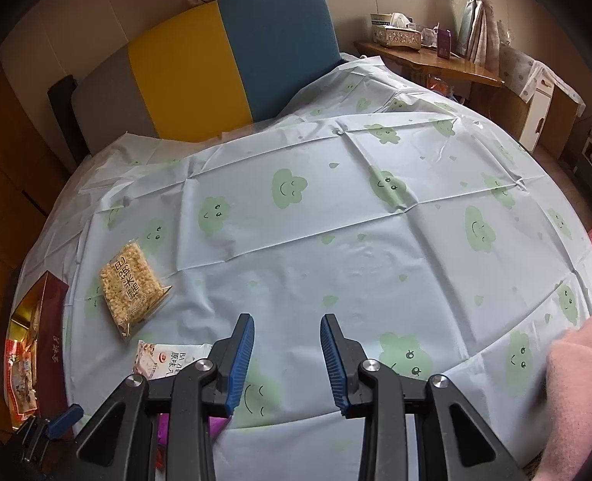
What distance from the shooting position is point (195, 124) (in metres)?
0.755

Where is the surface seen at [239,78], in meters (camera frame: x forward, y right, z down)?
(0.669, -0.189, -0.570)

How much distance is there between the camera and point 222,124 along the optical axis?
0.779 metres

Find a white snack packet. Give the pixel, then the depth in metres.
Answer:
[164,360], 0.166 metres

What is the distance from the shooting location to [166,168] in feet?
1.195

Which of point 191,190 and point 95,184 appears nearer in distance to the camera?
point 191,190

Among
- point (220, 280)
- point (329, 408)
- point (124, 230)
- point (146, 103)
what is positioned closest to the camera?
point (329, 408)

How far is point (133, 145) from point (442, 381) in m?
0.917

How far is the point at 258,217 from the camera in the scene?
26.4 centimetres

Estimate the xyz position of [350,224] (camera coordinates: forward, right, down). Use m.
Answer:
(0.240, 0.056, -0.017)

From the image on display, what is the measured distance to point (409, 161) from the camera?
282 mm

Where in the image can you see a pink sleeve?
(569,404)

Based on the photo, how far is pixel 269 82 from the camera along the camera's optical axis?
69.7cm

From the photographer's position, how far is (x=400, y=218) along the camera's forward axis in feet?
0.767

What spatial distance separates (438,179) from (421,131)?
0.391ft

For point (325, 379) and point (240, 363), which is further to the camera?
point (325, 379)

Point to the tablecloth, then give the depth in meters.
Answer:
(330,238), 0.233 meters

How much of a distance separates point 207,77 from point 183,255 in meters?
0.734

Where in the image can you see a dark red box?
[47,335]

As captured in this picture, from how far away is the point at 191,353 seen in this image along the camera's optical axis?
0.551ft

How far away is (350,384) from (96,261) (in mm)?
380
